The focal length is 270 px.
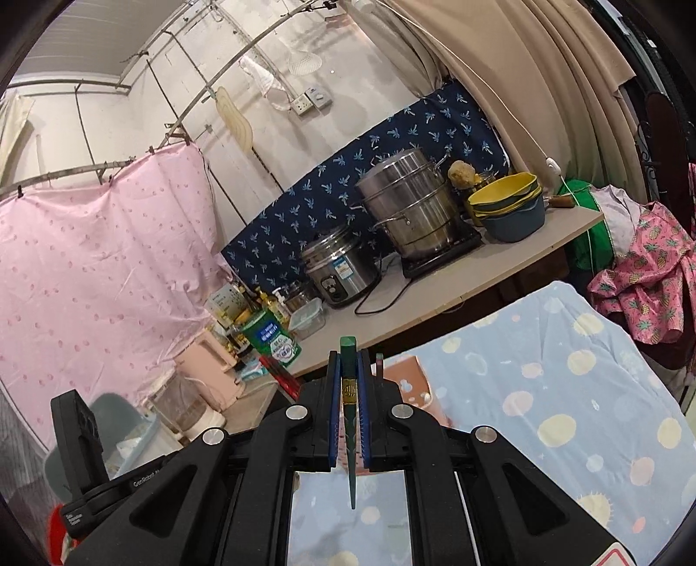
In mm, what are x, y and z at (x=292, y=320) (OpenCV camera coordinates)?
(-220, 105, 1026)

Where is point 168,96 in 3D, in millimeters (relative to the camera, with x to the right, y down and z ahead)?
(-1127, -1223, 1049)

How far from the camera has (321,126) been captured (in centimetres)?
110.5

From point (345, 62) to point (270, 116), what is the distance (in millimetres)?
463

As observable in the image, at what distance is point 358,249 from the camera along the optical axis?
996mm

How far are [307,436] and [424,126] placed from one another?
1192 millimetres

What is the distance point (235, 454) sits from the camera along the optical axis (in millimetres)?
61

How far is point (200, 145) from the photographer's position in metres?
1.182

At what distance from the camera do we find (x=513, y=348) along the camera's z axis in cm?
40.6

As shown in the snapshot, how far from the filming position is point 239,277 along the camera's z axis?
1392 mm

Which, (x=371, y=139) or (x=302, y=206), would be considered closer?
(x=371, y=139)

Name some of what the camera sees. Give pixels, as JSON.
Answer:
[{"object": "green chopstick", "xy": [349, 418]}]

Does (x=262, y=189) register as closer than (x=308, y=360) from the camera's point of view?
No

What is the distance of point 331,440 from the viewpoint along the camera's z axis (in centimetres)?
6.9

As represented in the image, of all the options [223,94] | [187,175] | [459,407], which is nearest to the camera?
[459,407]

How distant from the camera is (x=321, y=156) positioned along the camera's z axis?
3.823 ft

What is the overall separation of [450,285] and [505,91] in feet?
2.649

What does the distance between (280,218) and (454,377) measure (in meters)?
1.048
